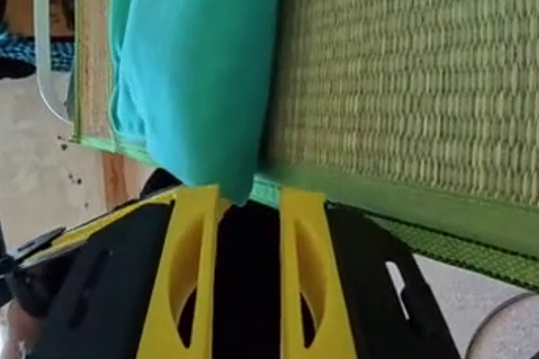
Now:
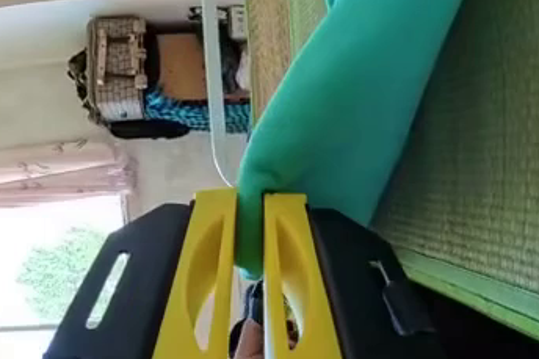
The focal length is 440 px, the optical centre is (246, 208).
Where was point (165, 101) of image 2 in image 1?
[10, 37]
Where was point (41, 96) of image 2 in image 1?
out of view
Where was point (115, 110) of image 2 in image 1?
out of view
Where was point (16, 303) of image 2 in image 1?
out of view
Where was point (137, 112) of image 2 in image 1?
out of view
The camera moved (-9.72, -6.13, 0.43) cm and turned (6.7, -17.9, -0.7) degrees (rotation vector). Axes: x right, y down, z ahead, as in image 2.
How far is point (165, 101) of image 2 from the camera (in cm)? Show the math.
Match in image 1: (10, 37)
Lens distortion: too large to triangulate
Depth: about 284.1 cm
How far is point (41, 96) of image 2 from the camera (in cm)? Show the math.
Match in image 1: out of view, so can't triangulate
Depth: about 335.5 cm
